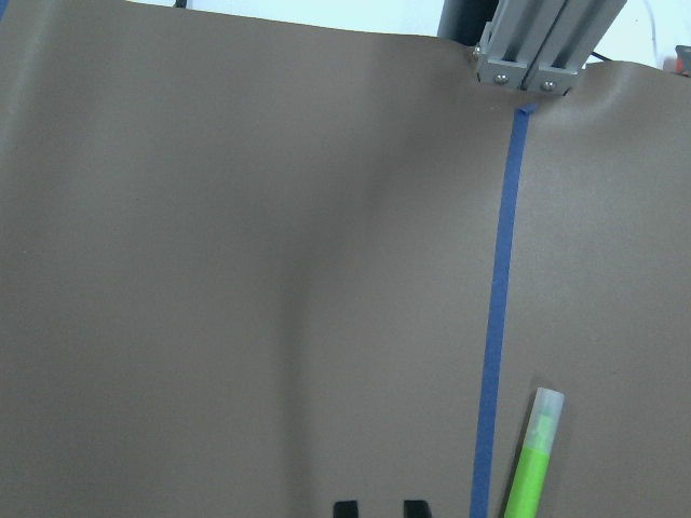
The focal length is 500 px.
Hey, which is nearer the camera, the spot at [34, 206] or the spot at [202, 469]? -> the spot at [202, 469]
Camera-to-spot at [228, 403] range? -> about 11.9 in
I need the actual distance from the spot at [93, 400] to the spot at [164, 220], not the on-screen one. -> about 4.7 in
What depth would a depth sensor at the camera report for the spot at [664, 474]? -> about 11.3 in
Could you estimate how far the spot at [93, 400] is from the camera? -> about 11.9 in
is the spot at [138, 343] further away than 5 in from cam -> yep
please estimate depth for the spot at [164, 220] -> about 13.1 in
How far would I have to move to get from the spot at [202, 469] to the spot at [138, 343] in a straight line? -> about 3.4 in
